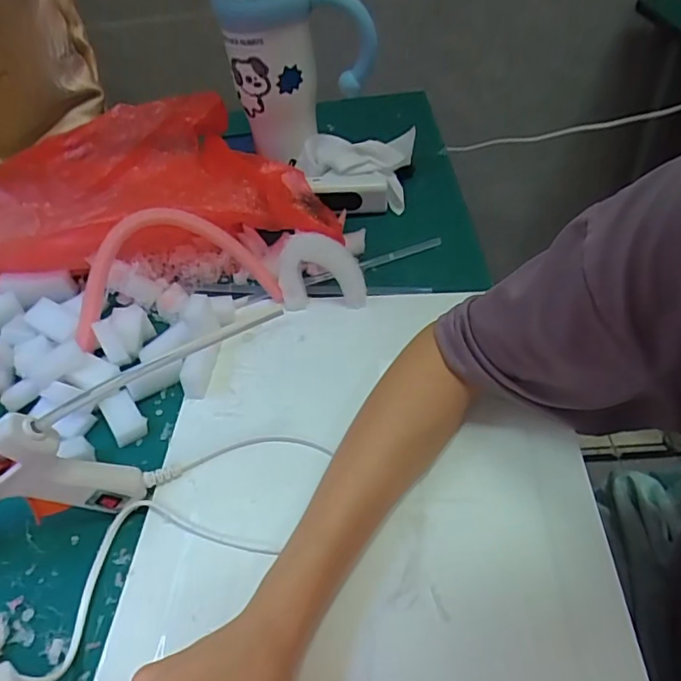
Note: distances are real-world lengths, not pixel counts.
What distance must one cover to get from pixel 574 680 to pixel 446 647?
0.066m

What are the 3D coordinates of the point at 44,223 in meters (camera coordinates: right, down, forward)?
(-0.312, -0.123, 0.573)

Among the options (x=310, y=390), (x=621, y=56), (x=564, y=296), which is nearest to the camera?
(x=564, y=296)

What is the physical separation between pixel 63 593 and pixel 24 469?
90 mm

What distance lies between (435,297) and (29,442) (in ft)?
1.115

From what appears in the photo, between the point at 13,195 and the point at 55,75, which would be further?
the point at 55,75

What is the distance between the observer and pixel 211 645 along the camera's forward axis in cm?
27.0

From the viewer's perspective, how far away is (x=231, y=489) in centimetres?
38.0

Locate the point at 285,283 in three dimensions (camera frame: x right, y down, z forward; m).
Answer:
(-0.050, -0.051, 0.489)

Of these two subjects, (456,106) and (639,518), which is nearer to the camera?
(639,518)

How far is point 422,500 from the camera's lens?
0.361 m

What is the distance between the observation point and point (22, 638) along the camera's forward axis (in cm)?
32.9

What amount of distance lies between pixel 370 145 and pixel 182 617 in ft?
1.676

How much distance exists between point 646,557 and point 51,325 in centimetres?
55.0

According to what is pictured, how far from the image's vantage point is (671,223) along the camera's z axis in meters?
0.249

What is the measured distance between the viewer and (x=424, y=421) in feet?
1.189

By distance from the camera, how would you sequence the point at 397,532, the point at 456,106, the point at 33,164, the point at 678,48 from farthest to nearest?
1. the point at 456,106
2. the point at 678,48
3. the point at 33,164
4. the point at 397,532

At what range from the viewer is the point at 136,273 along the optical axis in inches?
20.30

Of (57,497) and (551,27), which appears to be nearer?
(57,497)

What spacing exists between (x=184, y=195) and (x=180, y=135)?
117 mm

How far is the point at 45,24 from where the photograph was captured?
27.00 inches

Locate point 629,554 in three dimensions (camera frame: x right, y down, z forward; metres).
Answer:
(0.246, 0.182, 0.463)

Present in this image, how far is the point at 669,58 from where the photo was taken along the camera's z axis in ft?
3.358
